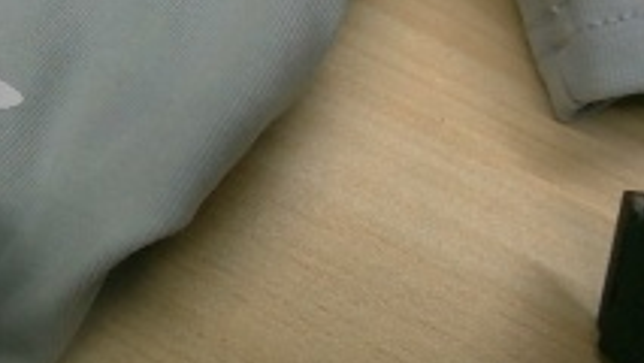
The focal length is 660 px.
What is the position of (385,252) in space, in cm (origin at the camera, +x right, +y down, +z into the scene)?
(0.9, 1.1, 10.5)

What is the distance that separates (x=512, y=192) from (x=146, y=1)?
6.9 centimetres

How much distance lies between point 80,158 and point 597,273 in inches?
3.17

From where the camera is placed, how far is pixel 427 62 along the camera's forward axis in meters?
0.122

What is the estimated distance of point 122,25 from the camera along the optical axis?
0.345 ft

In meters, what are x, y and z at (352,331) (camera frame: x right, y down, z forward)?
(0.004, 0.022, 0.099)

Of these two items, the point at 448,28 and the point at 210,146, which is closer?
the point at 210,146

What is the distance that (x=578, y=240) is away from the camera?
111 millimetres

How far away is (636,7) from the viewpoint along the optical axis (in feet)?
0.358

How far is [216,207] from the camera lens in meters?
0.105

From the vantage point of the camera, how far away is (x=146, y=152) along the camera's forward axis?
0.305ft

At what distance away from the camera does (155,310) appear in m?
0.096

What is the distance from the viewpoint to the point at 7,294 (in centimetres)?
8.1

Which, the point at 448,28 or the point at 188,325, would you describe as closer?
the point at 188,325

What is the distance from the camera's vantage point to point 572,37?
111 millimetres

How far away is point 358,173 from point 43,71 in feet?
0.176

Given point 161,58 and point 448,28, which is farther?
point 448,28

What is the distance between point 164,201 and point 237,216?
0.017m

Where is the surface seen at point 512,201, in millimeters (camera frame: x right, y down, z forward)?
(30, 3, 112)

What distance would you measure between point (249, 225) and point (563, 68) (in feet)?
0.191
